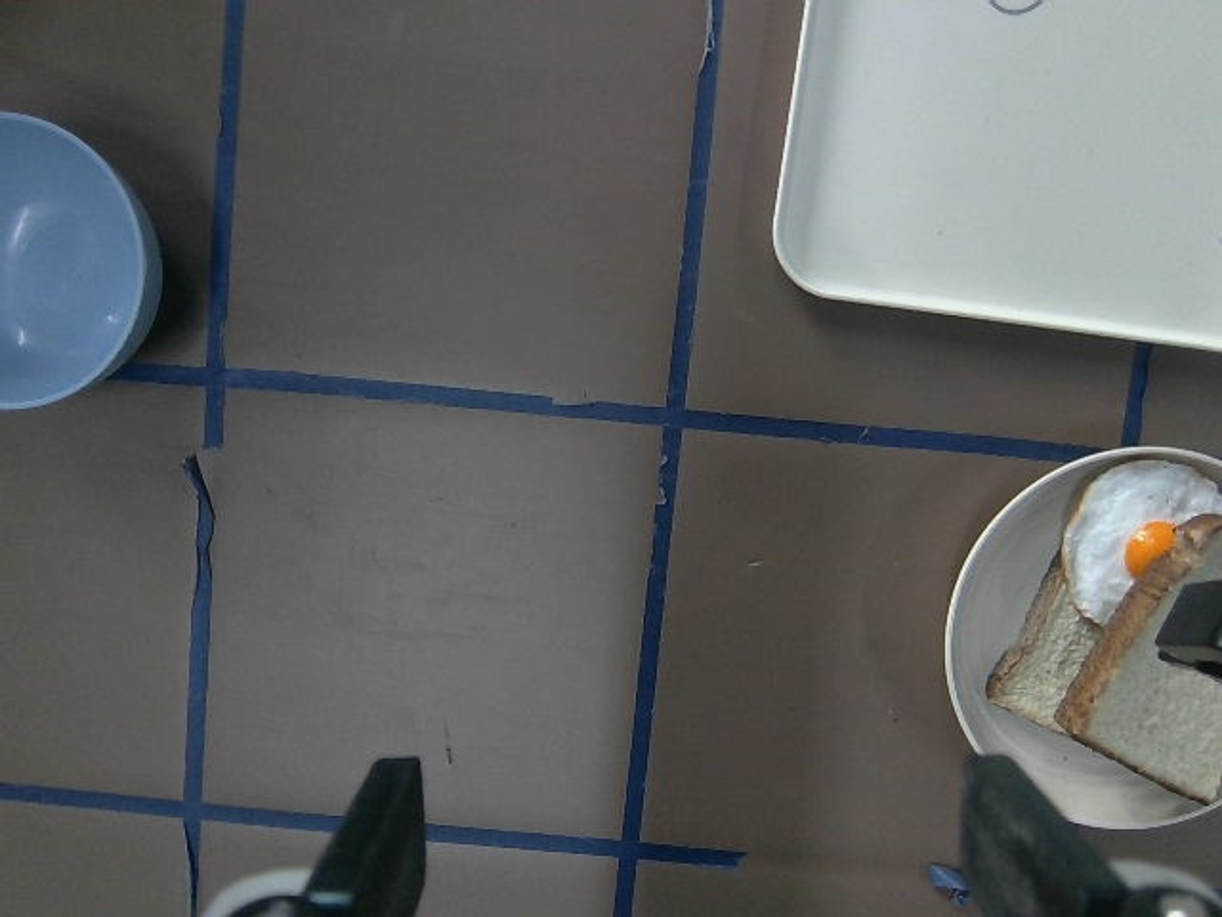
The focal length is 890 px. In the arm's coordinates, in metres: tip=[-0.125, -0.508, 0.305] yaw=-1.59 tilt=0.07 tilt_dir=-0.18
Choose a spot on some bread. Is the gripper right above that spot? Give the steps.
Bread: at (1148, 711)
Going straight down, the gripper lands at: (638, 543)
Offset right in the picture ≈ 0.254 m
Offset up in the picture ≈ -0.085 m
Picture right, in the arm's axes = (cos(yaw), sin(yaw)) = (cos(-1.59), sin(-1.59)) = (-0.019, -1.000)
Picture up, in the arm's axes = (-sin(yaw), cos(yaw)) = (1.000, -0.019)
Move = offset right * picture right + offset up * picture up = 0.254 * (-0.019, -1.000) + (-0.085) * (1.000, -0.019) = (-0.090, -0.252) m
Goal = tip + move = (-0.125, -0.508) + (-0.090, -0.252) = (-0.215, -0.760) m
Distance to move = sqrt((-0.090)^2 + (-0.252)^2) = 0.268 m
Lined up (within 0.02 m)? 0.268 >= 0.02, so no
